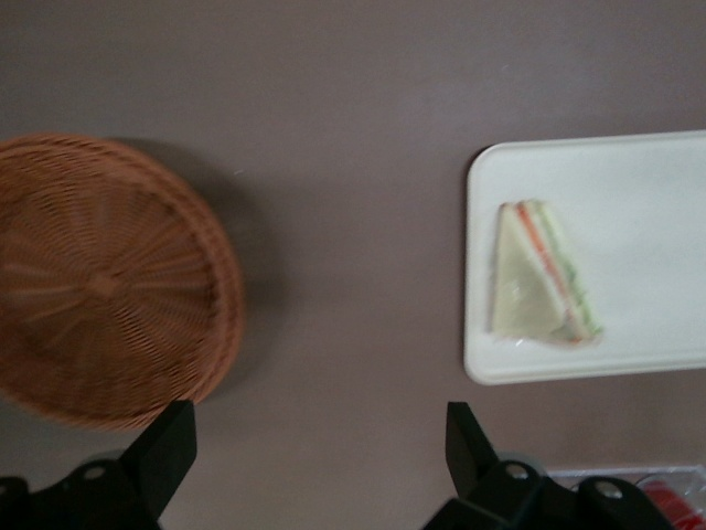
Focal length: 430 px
the sandwich L/R of the fingertips	right
the round reddish-brown basket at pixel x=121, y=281 side-to-side offset from the fingertips (mm)	left: 224
